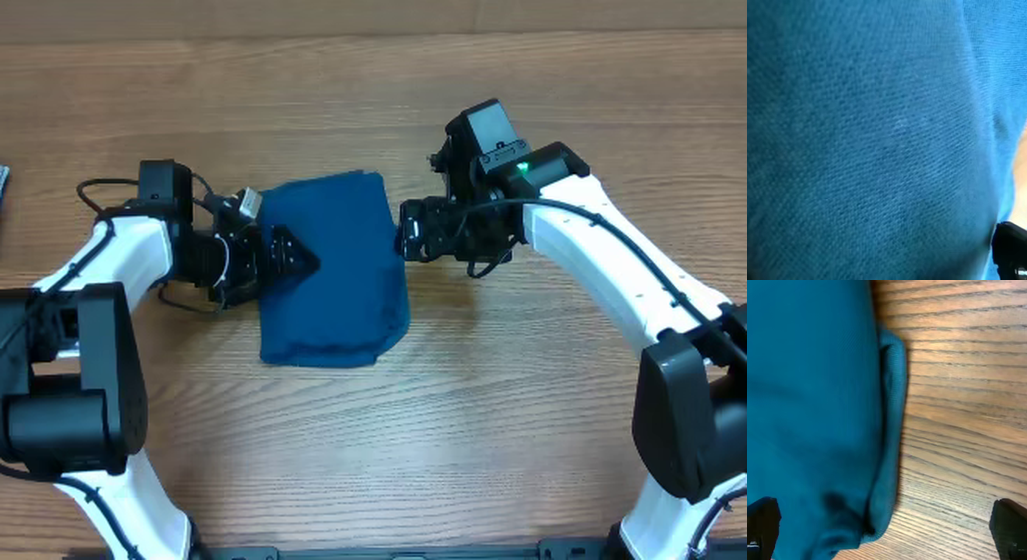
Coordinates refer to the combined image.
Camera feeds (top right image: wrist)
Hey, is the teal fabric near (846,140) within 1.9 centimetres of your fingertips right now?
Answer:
no
